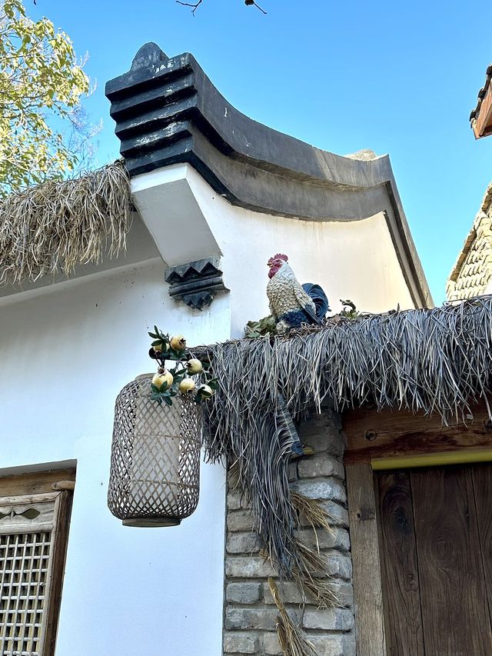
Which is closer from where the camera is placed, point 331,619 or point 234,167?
point 331,619

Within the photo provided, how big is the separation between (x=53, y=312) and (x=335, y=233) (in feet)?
6.02

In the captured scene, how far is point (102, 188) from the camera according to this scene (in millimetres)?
2703

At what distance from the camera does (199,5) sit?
74.6 inches

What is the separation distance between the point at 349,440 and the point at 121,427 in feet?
2.97

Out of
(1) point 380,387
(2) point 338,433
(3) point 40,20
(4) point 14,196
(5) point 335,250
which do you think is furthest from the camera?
(3) point 40,20

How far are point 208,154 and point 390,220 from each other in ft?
8.08

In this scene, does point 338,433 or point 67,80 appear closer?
point 338,433

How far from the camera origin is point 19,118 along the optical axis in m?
5.52

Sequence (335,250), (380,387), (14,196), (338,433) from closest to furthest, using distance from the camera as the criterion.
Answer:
(380,387), (338,433), (14,196), (335,250)

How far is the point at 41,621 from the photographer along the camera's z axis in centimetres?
265

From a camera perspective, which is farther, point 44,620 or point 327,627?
point 44,620

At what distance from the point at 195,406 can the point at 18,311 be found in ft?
5.83

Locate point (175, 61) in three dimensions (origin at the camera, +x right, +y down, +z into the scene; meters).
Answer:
(-0.31, -1.18, 2.65)

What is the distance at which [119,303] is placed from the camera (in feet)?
9.90

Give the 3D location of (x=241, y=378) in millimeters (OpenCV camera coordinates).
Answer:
(-15, 182, 2139)

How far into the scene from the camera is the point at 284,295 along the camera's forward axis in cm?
244

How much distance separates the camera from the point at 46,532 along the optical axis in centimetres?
280

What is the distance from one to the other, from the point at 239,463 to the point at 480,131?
2.50 m

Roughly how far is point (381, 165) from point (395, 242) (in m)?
0.80

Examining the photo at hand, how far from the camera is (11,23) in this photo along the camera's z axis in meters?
5.29

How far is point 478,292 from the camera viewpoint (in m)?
4.87

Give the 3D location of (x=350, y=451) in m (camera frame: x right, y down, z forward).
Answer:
(0.41, 0.49, 2.36)
